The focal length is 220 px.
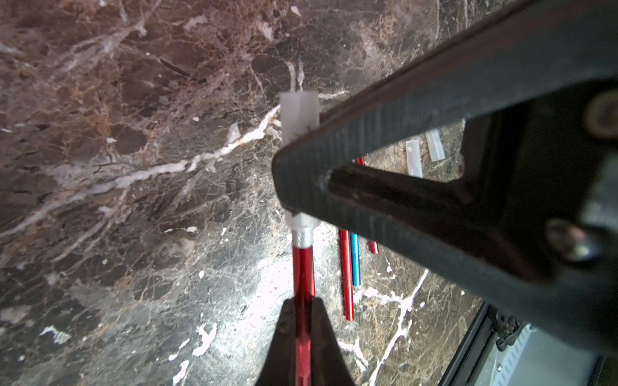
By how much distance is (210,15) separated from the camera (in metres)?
0.142

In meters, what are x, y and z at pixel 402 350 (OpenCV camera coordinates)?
(0.103, 0.159, 0.225)

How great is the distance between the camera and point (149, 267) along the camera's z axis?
0.433ft

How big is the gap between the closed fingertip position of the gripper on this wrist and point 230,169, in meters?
0.097

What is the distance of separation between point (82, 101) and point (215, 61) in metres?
0.075

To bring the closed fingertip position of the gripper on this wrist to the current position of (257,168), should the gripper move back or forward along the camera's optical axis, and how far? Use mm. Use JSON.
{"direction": "forward", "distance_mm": 62}

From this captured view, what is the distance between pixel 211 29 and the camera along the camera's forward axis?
0.142 m

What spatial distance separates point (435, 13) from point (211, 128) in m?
0.259

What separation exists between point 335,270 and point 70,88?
20.6cm

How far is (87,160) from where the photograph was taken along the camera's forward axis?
0.119 m

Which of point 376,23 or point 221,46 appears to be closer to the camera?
point 221,46

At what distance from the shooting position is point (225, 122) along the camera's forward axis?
0.484ft

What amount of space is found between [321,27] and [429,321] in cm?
29.8

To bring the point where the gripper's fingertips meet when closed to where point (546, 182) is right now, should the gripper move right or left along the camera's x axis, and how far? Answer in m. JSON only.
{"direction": "right", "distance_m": 0.046}

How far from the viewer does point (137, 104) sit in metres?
0.127

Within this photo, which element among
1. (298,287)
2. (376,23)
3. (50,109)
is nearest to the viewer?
(298,287)

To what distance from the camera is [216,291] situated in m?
0.148

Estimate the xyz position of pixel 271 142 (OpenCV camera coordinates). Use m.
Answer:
(-0.024, -0.032, 0.161)

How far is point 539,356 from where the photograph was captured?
1.152 ft

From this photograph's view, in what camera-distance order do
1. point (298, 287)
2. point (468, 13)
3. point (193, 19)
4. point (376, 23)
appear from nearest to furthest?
point (298, 287) → point (193, 19) → point (376, 23) → point (468, 13)

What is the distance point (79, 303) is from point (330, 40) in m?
0.235

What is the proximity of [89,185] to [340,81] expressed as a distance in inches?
7.23

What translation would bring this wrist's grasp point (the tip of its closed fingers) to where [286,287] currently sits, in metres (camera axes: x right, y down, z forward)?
(-0.013, 0.023, 0.075)

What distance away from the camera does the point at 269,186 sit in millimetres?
162

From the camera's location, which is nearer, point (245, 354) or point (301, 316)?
point (301, 316)

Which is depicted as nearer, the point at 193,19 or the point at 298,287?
the point at 298,287

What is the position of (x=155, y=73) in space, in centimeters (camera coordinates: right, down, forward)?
(-8.9, -6.4, 13.0)
